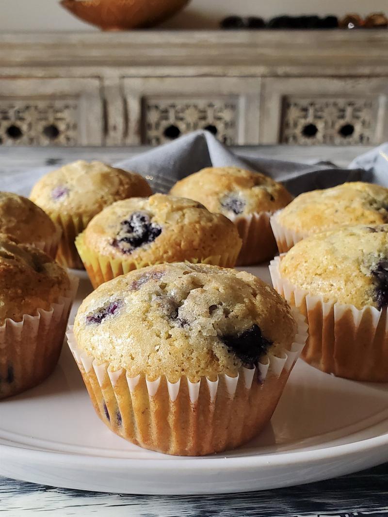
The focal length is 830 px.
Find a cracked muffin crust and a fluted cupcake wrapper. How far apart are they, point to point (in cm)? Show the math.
Cracked muffin crust: pixel (184, 322), depth ≈ 24.5 cm
Fluted cupcake wrapper: pixel (187, 402), depth ≈ 24.1 cm
Offset across the image ≈ 2.3 cm
Depth offset = 24.5 − 24.1 = 0.4 cm
Distance = √(offset across the image² + depth offset²) = √(2.3² + 0.4²) = 2.3 cm
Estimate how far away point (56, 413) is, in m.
0.26
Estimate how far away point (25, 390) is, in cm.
27.4
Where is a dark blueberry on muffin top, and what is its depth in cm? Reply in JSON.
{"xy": [248, 345], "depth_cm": 24.2}
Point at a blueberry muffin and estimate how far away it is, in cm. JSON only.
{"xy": [186, 355], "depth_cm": 23.7}
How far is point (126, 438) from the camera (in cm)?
24.9
